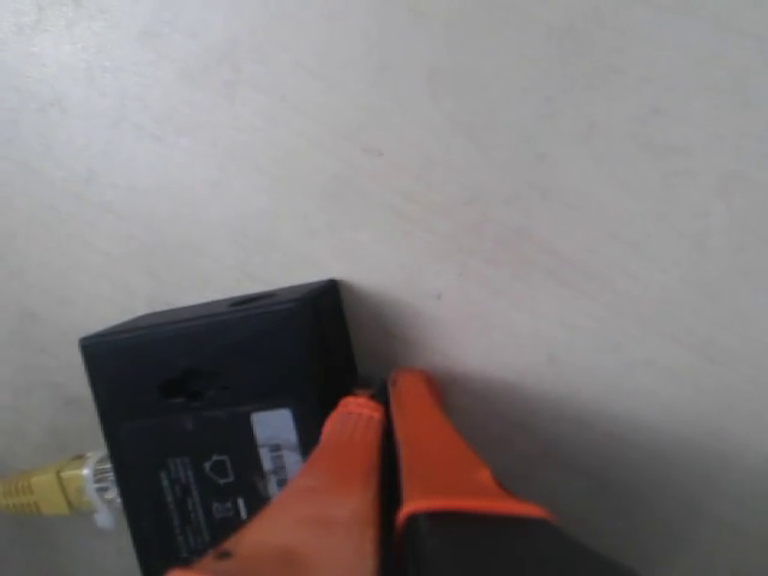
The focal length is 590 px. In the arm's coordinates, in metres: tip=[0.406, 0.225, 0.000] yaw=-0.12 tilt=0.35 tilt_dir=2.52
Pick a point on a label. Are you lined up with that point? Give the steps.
Label: pixel (277, 438)
Where the gripper would land: (405, 406)
Error right in the picture ≈ -0.015 m
Error up in the picture ≈ 0.006 m, ignoring height (the point only appears below the landing spot because of the viewpoint)
Picture right, in the arm's axes = (cos(yaw), sin(yaw)) = (cos(-0.12), sin(-0.12)) = (0.993, -0.120)
Picture up, in the arm's axes = (-sin(yaw), cos(yaw)) = (0.120, 0.993)
Move = error right * picture right + error up * picture up = -0.015 * (0.993, -0.120) + 0.006 * (0.120, 0.993) = (-0.014, 0.008) m
New position = tip + move = (0.406, 0.225) + (-0.014, 0.008) = (0.392, 0.233) m
Length of the move = sqrt((-0.014)^2 + 0.008^2) = 0.016 m
Lined up (within 0.02 m)? 0.016 < 0.02, so yes
